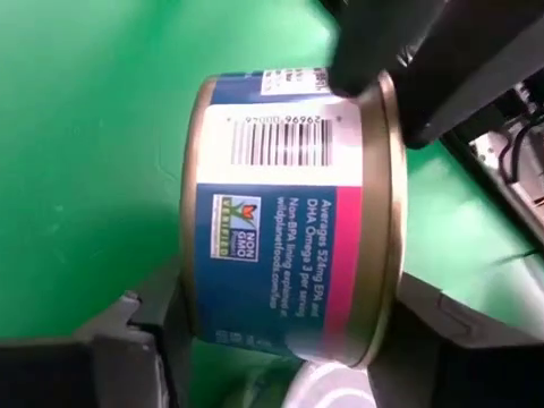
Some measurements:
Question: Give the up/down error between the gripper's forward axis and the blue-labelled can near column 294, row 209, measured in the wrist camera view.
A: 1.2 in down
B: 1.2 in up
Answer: B: 1.2 in up

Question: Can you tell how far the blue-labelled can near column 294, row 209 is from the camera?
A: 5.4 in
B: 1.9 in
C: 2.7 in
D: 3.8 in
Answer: C: 2.7 in

